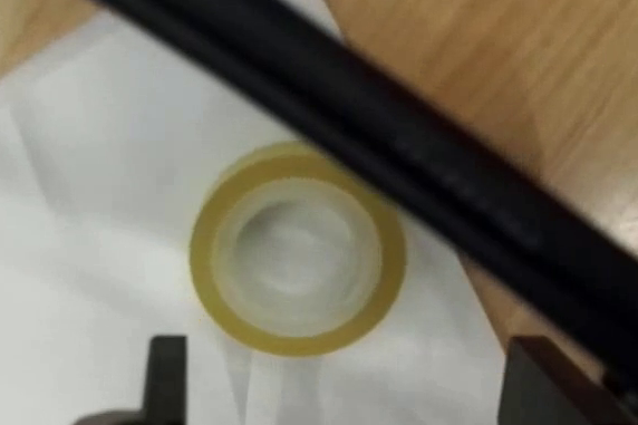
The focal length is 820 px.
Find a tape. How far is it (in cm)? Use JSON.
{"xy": [297, 234], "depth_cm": 18.8}
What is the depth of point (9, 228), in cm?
19.6
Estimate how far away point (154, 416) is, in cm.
12.8
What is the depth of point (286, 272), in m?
0.191
